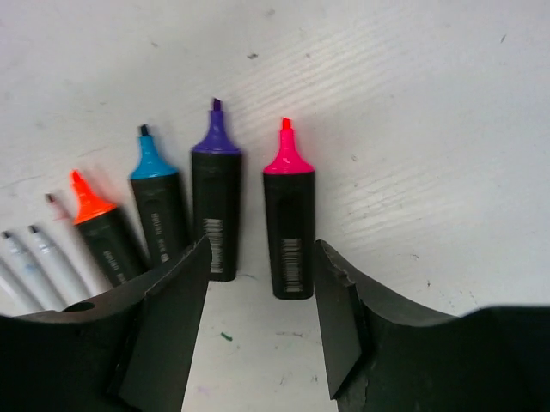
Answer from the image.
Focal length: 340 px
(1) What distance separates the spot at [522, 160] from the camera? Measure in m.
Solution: roughly 0.173m
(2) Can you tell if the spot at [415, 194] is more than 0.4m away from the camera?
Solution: no
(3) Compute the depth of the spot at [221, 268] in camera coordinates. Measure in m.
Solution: roughly 0.190m
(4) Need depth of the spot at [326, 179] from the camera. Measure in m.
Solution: roughly 0.184m
